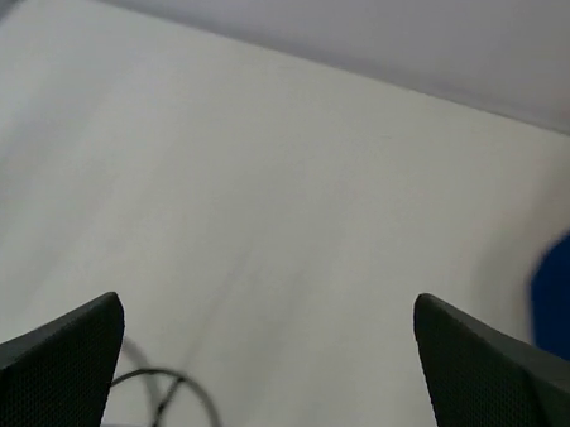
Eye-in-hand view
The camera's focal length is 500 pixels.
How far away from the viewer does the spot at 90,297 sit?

543 millimeters.

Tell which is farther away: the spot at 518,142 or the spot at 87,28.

The spot at 87,28.

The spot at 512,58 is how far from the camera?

590 millimeters.

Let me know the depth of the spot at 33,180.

625 millimeters.

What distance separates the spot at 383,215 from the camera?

577 millimeters.

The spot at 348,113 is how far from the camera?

653 millimeters.

